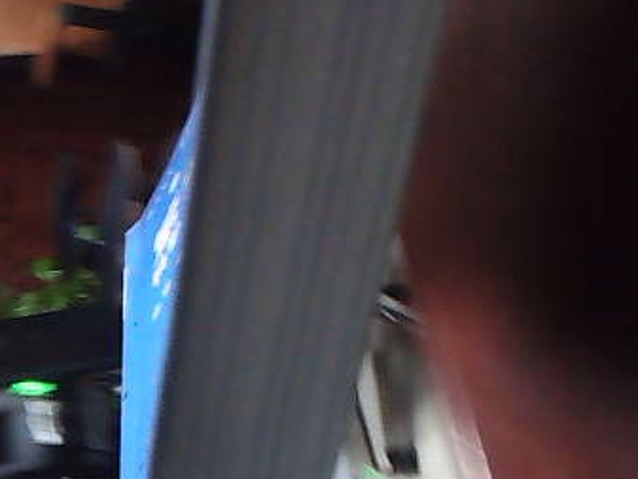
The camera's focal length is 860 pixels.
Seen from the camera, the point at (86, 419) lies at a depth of 54 centimetres.
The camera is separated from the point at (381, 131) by 7 centimetres.
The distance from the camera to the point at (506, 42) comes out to 29 centimetres.
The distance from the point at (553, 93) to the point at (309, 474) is 21 centimetres.
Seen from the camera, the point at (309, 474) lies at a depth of 8 centimetres.
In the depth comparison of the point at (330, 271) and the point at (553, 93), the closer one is the point at (330, 271).
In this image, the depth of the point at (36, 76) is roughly 262 centimetres.
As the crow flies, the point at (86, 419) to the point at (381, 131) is 51 centimetres.
